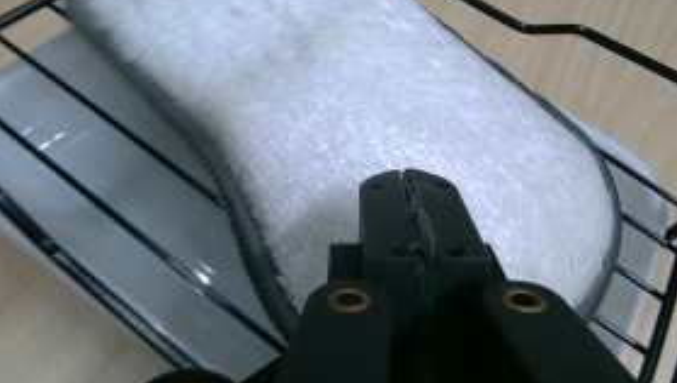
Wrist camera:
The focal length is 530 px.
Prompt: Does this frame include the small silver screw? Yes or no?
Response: No.

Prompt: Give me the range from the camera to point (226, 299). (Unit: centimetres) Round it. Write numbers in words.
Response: Fifteen centimetres.

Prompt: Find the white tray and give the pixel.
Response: (23, 183)

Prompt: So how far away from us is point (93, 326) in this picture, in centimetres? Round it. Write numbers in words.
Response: Fourteen centimetres.

